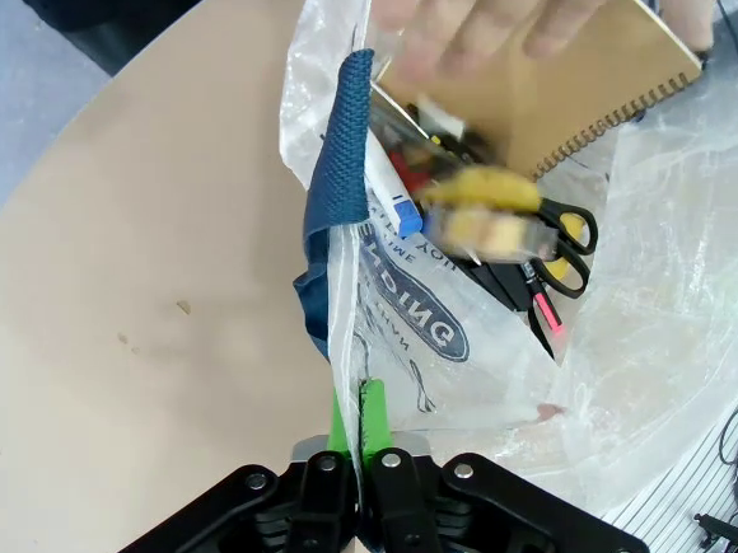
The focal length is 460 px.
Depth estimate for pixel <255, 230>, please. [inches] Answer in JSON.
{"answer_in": 13.7}

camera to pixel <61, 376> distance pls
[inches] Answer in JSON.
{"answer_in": 12.7}

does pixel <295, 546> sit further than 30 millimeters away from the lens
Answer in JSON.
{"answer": true}

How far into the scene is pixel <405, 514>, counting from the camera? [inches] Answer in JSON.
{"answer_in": 3.4}

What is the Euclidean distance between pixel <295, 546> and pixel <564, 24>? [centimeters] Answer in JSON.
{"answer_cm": 18.0}

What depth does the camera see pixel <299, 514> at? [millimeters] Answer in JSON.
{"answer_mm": 88}

